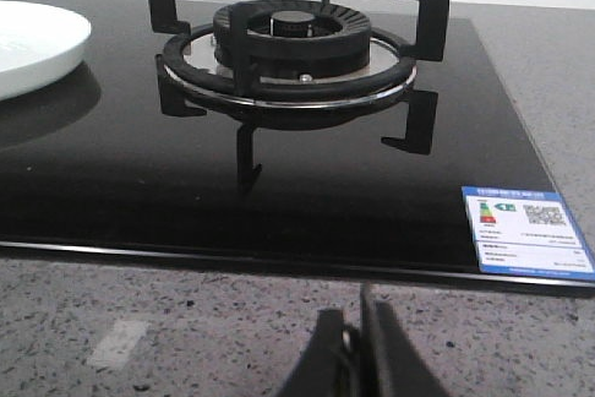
<question>How far is the blue label near (527, 229) beyond where the jaws currently end, along the gripper axis in mm?</question>
<answer>138 millimetres.</answer>
<question>Does aligning the hand with the blue label near (527, 229) involve moving right? (Y/N)</question>
<answer>Y.</answer>
